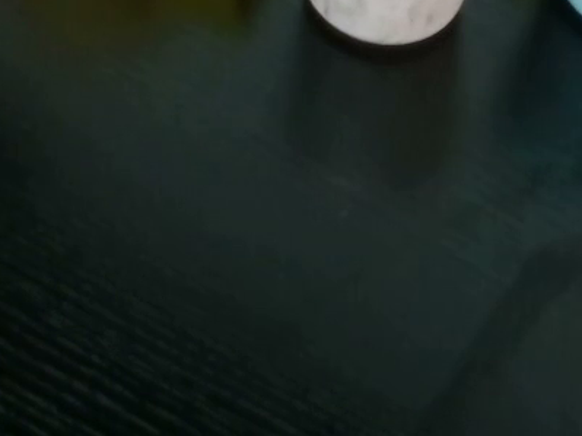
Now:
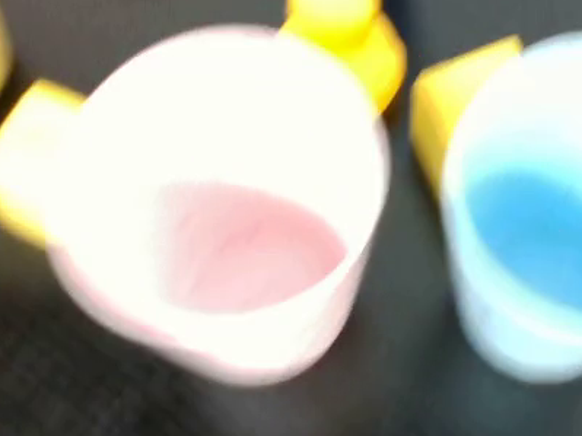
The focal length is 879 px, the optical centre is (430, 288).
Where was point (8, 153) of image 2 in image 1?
out of view
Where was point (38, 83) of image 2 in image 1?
out of view
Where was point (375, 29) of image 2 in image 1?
out of view
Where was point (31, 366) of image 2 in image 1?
[151, 66]
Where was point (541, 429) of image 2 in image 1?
out of view
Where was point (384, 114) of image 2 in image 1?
out of view
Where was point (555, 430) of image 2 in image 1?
out of view
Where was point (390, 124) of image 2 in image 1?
out of view
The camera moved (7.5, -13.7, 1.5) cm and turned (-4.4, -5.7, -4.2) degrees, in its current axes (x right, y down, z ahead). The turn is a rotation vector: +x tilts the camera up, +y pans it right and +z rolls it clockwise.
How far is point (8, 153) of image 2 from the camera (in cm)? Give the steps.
Same point in image 1: out of view, so can't triangulate
Estimated depth ≈ 27.9 cm
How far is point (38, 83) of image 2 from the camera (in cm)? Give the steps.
Same point in image 1: out of view, so can't triangulate
Estimated depth ≈ 33.7 cm
